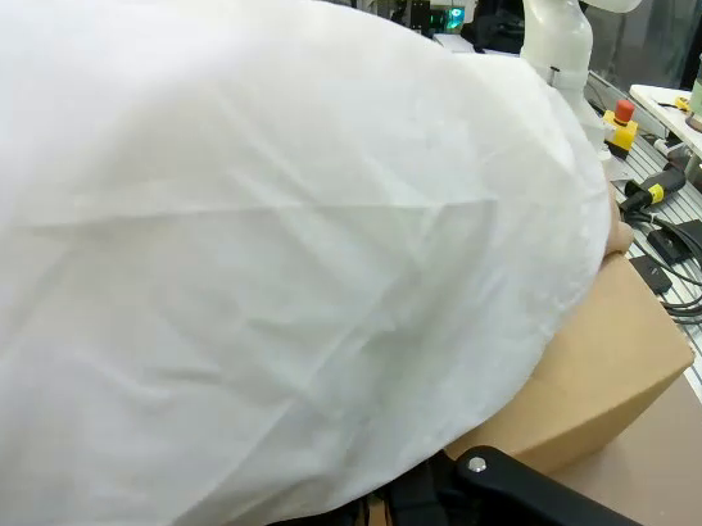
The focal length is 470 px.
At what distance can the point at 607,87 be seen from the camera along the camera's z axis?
2954 millimetres

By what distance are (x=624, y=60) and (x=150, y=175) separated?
384.1cm

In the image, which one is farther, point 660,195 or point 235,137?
point 660,195

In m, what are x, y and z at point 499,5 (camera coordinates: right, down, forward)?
(0.770, -1.320, 2.054)

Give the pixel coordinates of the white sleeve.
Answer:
(253,252)

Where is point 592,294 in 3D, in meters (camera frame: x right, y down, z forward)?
(0.123, 0.016, 0.215)

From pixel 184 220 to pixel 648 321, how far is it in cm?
22.6

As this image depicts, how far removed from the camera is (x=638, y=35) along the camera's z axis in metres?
2.715

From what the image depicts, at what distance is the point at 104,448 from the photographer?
0.177 feet

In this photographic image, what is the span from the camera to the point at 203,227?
0.062 meters

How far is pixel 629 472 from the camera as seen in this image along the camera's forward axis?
0.239 metres

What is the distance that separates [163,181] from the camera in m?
0.061

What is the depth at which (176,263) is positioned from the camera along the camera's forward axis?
0.198 feet

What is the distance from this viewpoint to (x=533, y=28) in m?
0.600

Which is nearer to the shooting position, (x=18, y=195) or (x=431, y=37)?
(x=18, y=195)

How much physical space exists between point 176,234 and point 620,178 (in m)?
0.824

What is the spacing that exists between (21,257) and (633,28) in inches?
151.28

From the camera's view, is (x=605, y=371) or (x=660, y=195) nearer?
(x=605, y=371)
